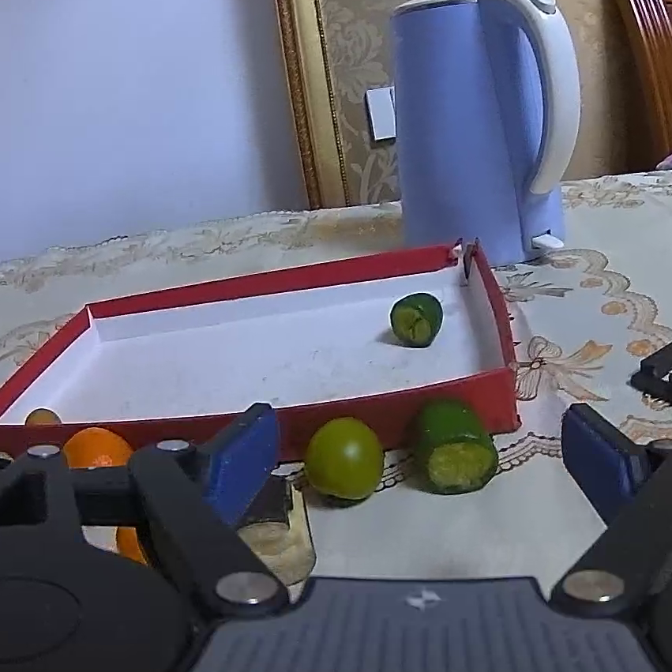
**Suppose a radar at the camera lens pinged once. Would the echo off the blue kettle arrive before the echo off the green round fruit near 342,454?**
no

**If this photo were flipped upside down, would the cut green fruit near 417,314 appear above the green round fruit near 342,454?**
no

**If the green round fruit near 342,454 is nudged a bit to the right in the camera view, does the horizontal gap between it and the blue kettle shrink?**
yes

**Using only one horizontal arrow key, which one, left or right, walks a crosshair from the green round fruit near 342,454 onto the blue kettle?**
right

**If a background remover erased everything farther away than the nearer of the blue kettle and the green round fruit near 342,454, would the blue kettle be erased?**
yes

